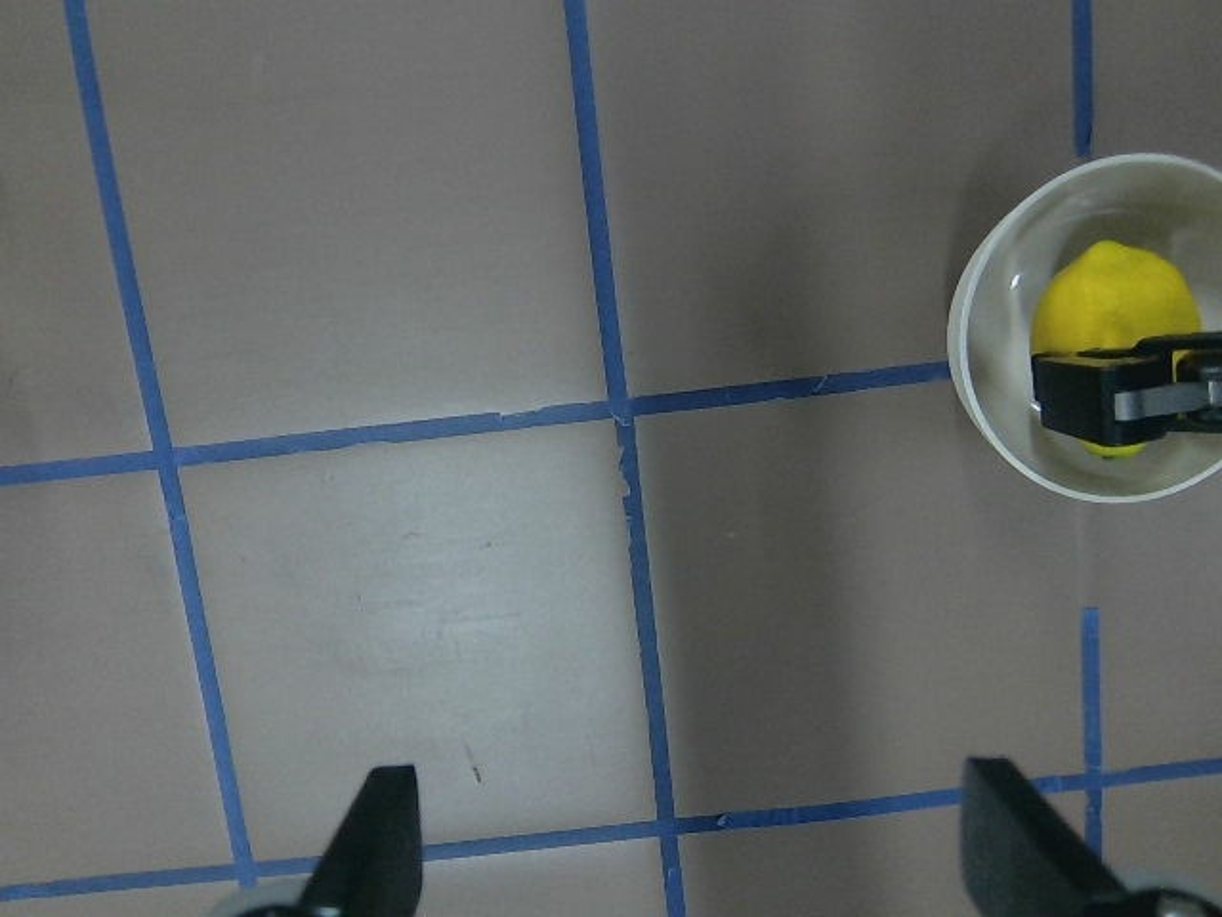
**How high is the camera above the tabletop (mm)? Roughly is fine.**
~459 millimetres

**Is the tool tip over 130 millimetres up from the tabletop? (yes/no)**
yes

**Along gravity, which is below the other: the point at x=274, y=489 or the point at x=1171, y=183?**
the point at x=274, y=489

